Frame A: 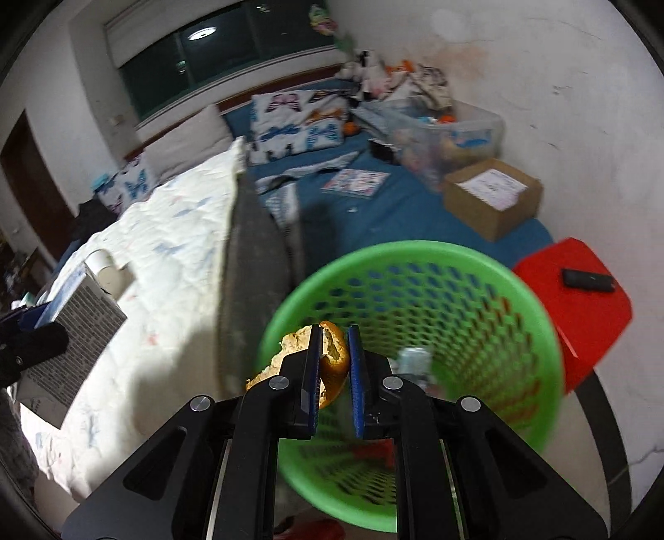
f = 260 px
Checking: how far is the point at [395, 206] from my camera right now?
76.3 cm

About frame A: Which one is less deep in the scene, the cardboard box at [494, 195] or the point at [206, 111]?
the cardboard box at [494, 195]

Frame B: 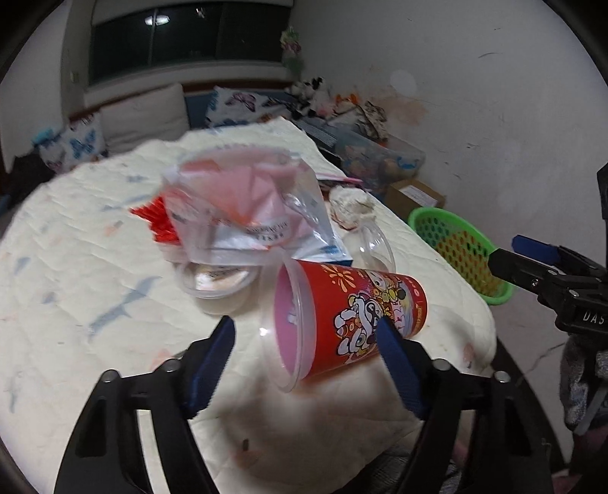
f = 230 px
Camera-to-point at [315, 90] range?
136.9 cm

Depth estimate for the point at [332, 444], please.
12.3 cm

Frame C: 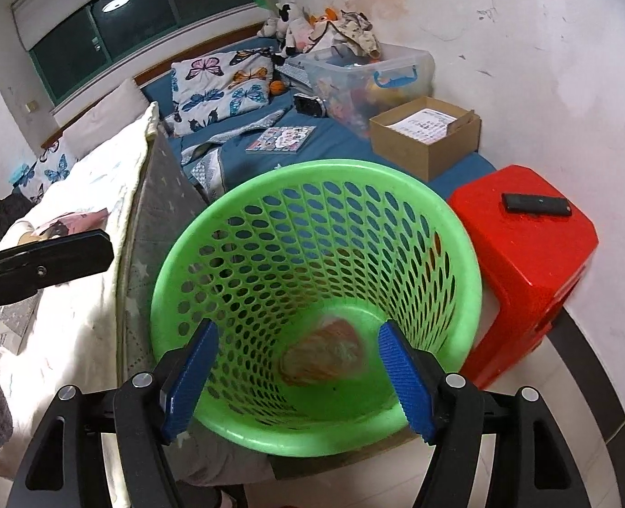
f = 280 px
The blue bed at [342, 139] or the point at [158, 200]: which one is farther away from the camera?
the blue bed at [342, 139]

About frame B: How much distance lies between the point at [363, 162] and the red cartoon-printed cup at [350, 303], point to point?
106.0 cm

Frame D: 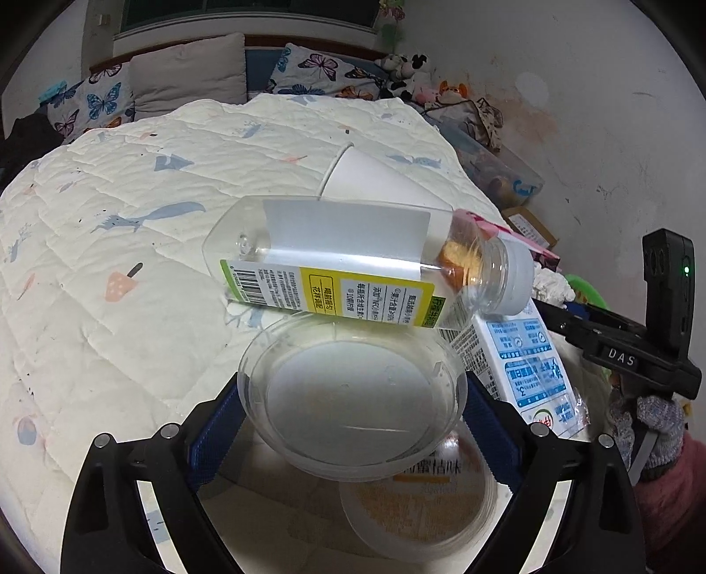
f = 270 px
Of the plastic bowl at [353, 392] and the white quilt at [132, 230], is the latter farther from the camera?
yes

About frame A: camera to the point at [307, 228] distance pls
79.7 cm

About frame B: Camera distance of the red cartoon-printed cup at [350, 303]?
12.6 cm

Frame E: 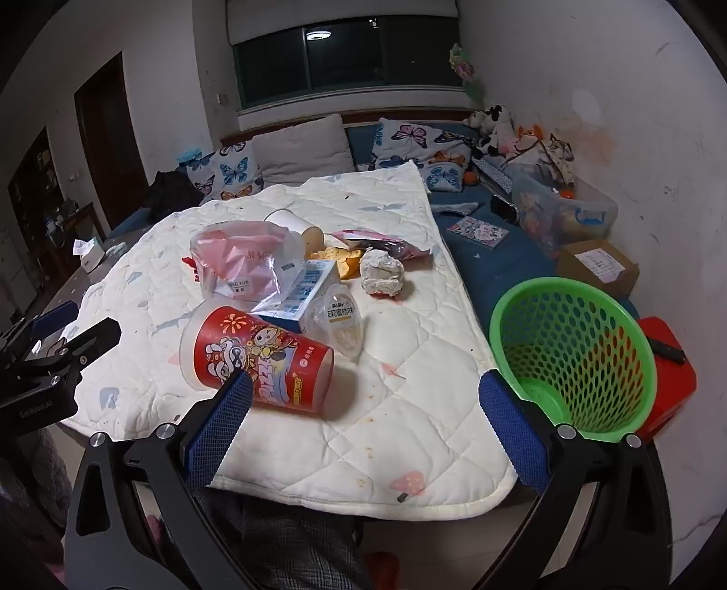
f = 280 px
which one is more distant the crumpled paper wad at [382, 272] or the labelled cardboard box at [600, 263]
the labelled cardboard box

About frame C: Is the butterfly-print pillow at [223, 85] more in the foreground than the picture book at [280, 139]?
no

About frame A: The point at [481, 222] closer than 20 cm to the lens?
no

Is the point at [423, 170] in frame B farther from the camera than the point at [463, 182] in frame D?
yes

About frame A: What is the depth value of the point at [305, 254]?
72.0 cm

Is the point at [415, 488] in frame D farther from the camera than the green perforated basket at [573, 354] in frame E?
no

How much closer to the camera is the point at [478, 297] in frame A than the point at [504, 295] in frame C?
12.9 cm

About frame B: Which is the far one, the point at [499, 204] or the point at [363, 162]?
the point at [363, 162]

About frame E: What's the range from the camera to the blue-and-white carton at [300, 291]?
28.3 cm

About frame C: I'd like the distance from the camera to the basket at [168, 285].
23.0 cm

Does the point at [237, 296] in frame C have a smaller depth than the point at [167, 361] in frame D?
no

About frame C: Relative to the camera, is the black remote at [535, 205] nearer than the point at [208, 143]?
yes

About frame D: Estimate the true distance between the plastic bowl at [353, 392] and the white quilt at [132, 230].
19.8 cm

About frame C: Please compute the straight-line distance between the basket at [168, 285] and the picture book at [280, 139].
81.4 cm

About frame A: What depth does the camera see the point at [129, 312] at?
24.9 cm

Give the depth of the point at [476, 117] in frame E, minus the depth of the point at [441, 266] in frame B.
114.3 cm

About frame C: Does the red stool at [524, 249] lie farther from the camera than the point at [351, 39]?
no

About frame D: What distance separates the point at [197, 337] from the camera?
12.9 cm

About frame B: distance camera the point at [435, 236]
51.0 cm

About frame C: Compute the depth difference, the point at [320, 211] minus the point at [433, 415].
26.4 cm

